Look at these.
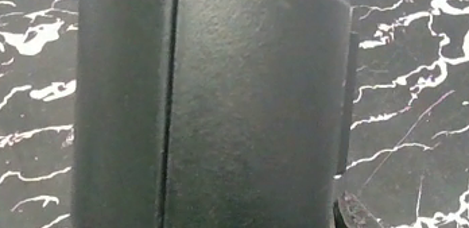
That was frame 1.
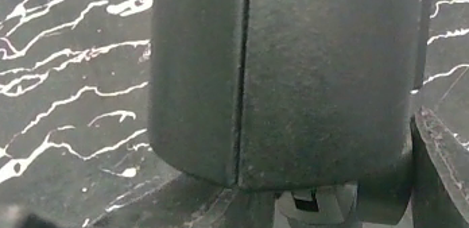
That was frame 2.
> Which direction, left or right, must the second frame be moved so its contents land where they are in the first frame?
left
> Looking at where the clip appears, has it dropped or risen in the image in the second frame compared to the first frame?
risen
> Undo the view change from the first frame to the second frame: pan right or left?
right
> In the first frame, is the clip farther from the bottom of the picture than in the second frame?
no
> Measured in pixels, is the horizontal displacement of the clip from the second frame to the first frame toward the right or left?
left
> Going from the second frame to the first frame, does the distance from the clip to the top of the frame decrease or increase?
increase
